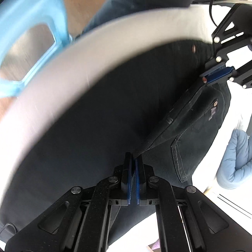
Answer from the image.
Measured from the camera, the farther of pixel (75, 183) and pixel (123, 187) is pixel (75, 183).
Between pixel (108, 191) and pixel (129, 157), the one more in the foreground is pixel (108, 191).
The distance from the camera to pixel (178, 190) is seven centimetres.
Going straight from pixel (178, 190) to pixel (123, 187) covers four centimetres.
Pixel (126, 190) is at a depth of seven centimetres.
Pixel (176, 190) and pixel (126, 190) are three centimetres apart.
